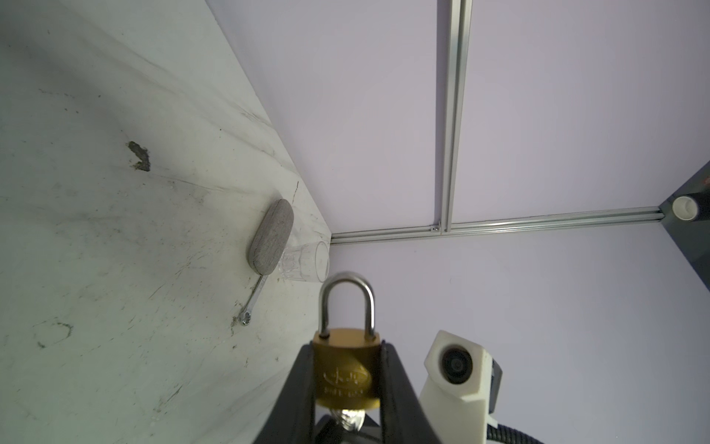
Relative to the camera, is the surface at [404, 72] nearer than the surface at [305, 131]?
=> Yes
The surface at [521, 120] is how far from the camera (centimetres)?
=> Approximately 51.9 cm
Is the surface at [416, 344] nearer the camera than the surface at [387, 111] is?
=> No
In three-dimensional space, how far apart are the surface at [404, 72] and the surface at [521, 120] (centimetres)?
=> Approximately 26.6 cm
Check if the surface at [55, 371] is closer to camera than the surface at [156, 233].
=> Yes
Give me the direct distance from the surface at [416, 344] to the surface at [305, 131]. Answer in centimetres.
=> Approximately 60.4 cm
